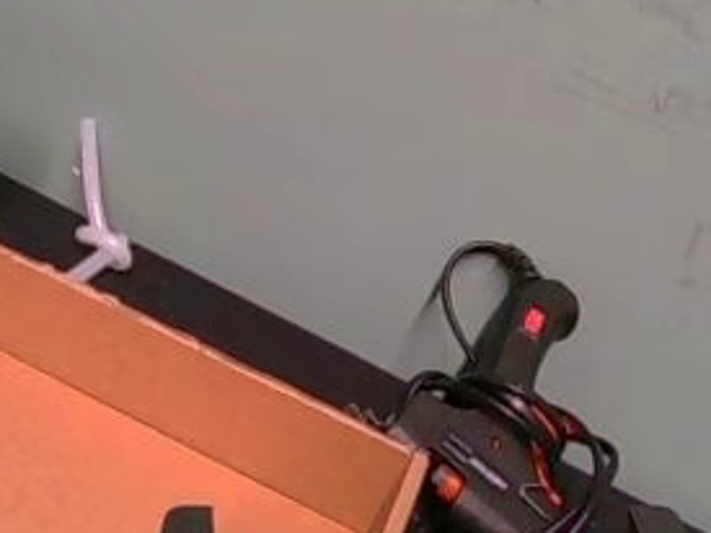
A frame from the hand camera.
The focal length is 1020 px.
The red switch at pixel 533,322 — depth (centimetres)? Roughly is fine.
Estimated at 37 cm.
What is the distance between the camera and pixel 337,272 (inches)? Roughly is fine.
It's 17 in away.
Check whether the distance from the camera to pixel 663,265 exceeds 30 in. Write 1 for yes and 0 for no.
0
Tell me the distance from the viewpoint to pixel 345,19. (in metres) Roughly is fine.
Pixel 345,19 sits about 0.39 m away.
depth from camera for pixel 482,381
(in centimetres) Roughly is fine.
Close to 35 cm.
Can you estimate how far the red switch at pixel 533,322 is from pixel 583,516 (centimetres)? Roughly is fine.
Roughly 8 cm.
